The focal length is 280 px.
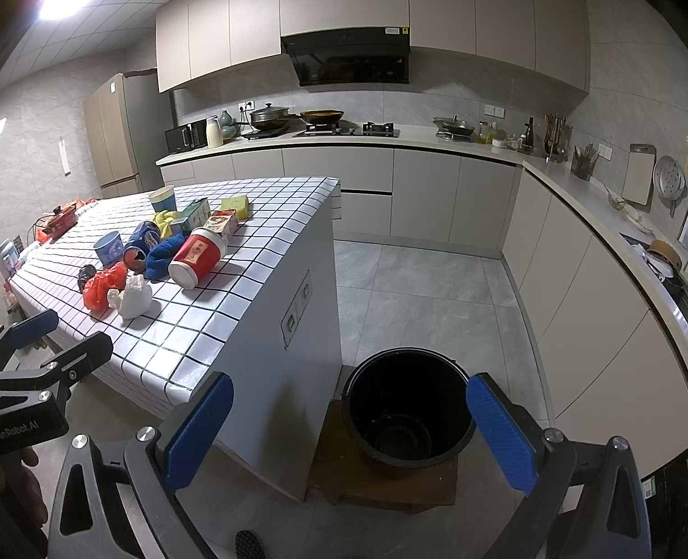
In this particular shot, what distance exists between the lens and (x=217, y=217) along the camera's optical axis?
1.630ft

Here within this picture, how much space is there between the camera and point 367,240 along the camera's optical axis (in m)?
2.073

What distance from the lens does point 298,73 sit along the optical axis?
1.725 meters

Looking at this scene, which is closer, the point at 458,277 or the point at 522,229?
the point at 522,229

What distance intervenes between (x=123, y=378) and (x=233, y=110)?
8.511 feet

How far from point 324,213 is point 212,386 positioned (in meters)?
0.620

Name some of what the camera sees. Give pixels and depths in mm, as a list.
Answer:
- black round plastic bucket (408, 408): 593 mm
- low brown wooden board (383, 485): 494 mm

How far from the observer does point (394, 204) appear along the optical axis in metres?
1.841

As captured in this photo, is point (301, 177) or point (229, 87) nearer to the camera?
point (301, 177)

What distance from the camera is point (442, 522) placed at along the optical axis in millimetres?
656

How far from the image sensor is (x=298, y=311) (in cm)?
62.6

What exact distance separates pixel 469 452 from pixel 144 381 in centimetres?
111.3

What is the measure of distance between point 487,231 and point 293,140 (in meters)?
1.478

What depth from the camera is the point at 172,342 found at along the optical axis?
0.961 feet

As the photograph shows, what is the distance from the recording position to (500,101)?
1585mm

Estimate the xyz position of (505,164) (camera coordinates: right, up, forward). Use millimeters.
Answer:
(1022, 750, 1455)

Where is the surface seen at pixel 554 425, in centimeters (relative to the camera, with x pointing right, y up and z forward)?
(91.7, -61.9, 82.9)

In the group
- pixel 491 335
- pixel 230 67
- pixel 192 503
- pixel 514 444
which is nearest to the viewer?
pixel 514 444
